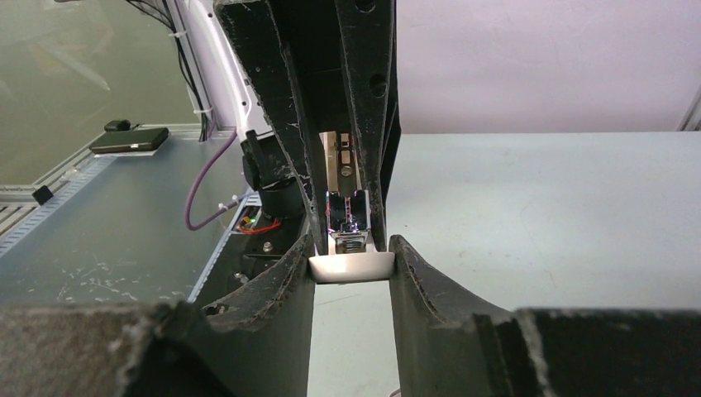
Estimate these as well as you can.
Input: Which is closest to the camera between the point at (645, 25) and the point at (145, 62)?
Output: The point at (645, 25)
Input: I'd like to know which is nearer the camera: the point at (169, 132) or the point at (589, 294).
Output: The point at (589, 294)
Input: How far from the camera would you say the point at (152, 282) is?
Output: 47.7 cm
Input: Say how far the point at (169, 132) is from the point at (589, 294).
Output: 87.8 cm
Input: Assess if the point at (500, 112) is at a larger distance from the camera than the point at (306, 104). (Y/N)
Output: Y
